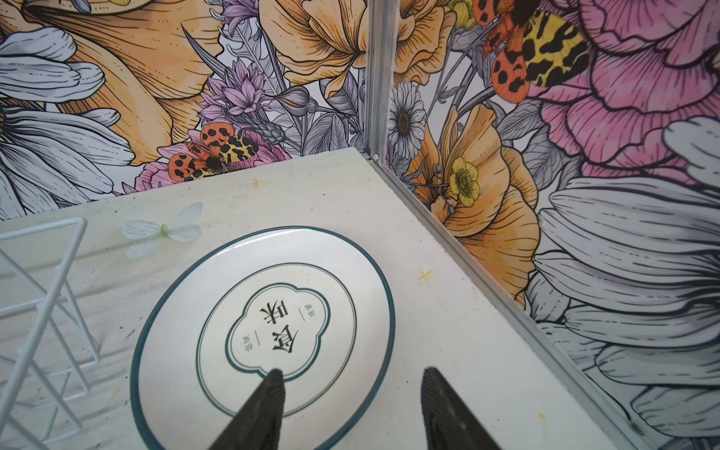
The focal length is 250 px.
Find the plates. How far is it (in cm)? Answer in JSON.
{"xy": [264, 273], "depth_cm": 25.8}
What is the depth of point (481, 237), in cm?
35.2
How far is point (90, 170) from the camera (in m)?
0.388
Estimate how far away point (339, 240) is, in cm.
26.5
